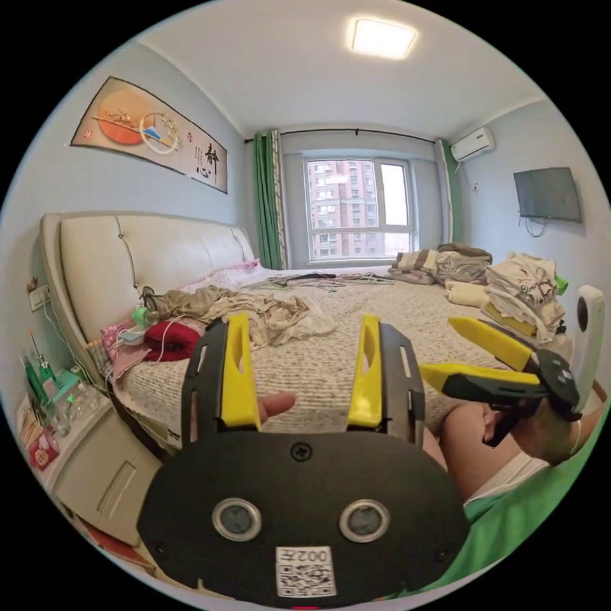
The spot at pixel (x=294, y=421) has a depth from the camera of 338 millimetres.
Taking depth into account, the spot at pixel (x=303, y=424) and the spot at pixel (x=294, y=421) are 21 millimetres apart.
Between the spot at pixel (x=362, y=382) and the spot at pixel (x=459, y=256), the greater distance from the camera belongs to the spot at pixel (x=459, y=256).
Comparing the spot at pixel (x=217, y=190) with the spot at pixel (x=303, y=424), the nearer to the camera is the spot at pixel (x=303, y=424).
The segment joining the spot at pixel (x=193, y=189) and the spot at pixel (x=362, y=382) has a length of 1824 millimetres.
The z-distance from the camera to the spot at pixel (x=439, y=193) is 2146 millimetres.
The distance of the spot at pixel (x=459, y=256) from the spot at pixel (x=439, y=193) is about 2504 millimetres.
